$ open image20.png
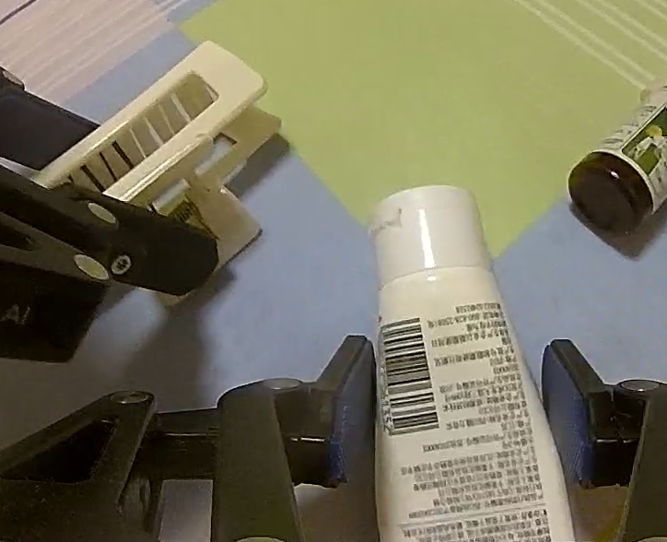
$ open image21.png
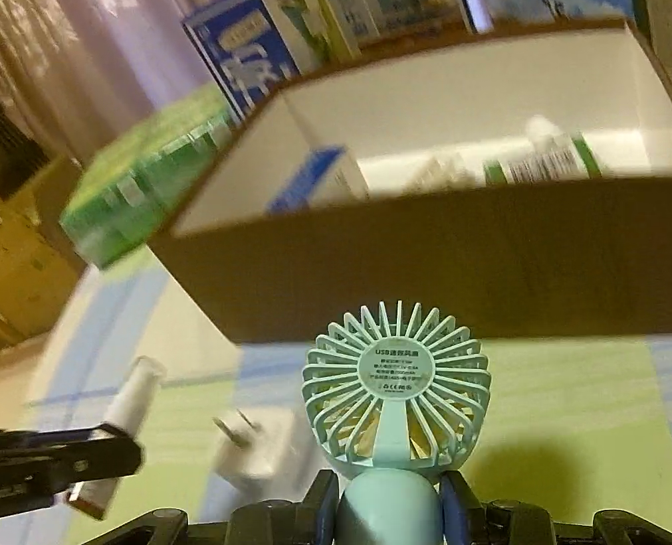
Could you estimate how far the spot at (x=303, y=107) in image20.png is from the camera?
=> 8.5 in from the camera.
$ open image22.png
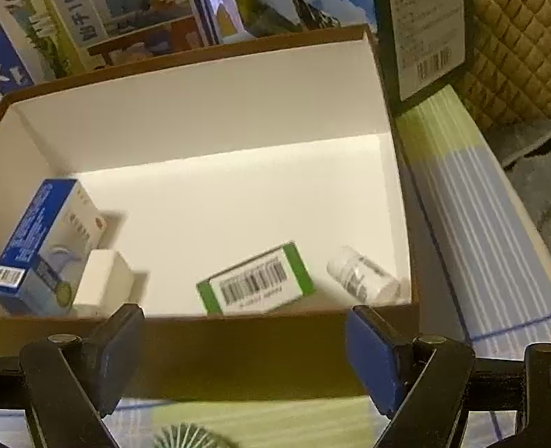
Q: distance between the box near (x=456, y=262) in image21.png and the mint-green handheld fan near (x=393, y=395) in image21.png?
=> It comes to 5.5 in.
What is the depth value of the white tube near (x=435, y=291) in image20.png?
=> Roughly 5.4 in.
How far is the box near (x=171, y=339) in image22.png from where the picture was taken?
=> Maybe 10.4 in.
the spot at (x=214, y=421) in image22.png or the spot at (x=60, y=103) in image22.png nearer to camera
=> Looks like the spot at (x=214, y=421) in image22.png.
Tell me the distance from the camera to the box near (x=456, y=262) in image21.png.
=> I'd estimate 10.2 in.
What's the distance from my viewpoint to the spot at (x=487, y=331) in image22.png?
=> 13.0 in.
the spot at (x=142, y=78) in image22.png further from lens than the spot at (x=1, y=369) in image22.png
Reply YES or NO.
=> YES
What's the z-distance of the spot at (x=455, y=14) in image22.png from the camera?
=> Its depth is about 17.2 in.
